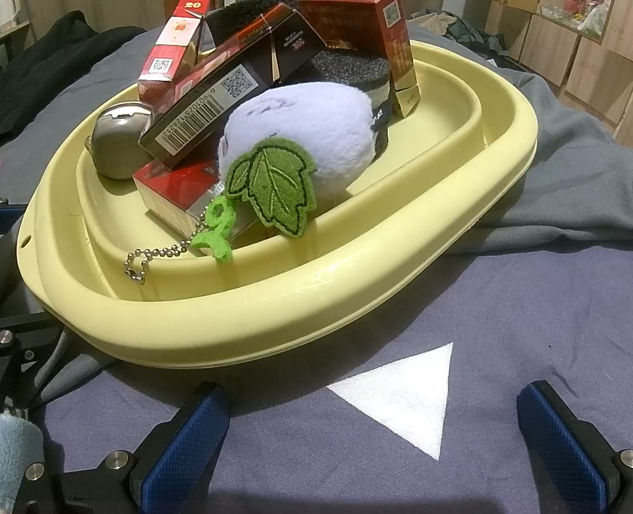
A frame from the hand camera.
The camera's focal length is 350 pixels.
(1) How much farther into the scene does the green leaf tag at (271, 186) lie than the pale yellow basin at (268, 316)?
Solution: 2.2 cm.
(2) Going by depth from the camera, is the silver case at (118, 138) the nearer one relative to the grey blanket at (587, 179)? Yes or no?
Solution: no
(3) Pick the nearer of the blue-grey sheet at (569, 327) and the surface at (571, 170).
Solution: The blue-grey sheet at (569, 327), it seems.
